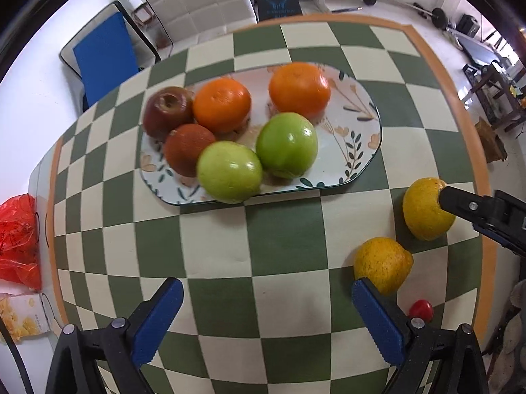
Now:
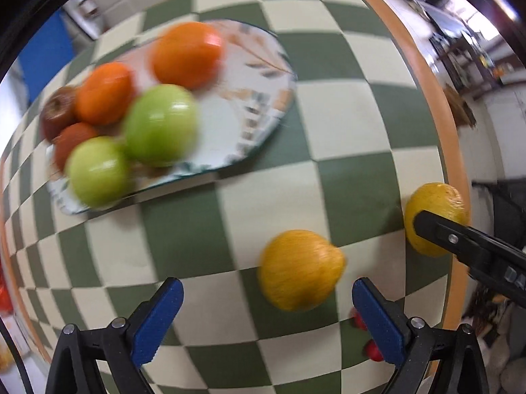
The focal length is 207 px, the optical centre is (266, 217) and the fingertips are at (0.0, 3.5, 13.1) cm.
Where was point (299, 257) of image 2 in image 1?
[386, 255]
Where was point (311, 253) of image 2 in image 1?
[393, 253]
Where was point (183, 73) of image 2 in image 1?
[302, 105]
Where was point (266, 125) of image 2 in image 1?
[363, 159]
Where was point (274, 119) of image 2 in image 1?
[371, 156]
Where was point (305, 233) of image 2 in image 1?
[387, 240]
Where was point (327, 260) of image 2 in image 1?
[402, 259]
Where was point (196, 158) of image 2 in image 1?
[308, 176]
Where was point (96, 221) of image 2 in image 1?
[192, 216]
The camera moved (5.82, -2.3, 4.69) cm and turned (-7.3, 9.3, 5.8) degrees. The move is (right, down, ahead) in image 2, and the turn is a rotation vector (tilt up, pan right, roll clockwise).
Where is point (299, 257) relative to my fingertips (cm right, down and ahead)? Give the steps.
Same point in image 1: (386, 255)
Lens distortion: too large to triangulate
Depth ≈ 12.1 cm
Right of the camera = (x - centre x) × depth / focal length = (299 - 266) × 12.1 / 207 = 1.9 cm
Down from the camera = (y - centre y) × depth / focal length = (257 - 217) × 12.1 / 207 = 2.3 cm
From the fingertips = (right, down, depth) - fingertips = (1.9, 2.3, 12.1) - (0.0, 3.5, 13.1) = (1.9, -1.2, -1.0) cm
Between the fingers? maybe
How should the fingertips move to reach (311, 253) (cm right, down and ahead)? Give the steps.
Same point in image 1: (393, 253)
Lens distortion: too large to triangulate
Depth ≈ 12.2 cm
Right of the camera = (x - centre x) × depth / focal length = (311 - 266) × 12.2 / 207 = 2.7 cm
Down from the camera = (y - centre y) × depth / focal length = (253 - 217) × 12.2 / 207 = 2.1 cm
From the fingertips = (right, down, depth) - fingertips = (2.7, 2.1, 12.2) - (0.0, 3.5, 13.1) = (2.7, -1.4, -0.9) cm
Between the fingers? maybe
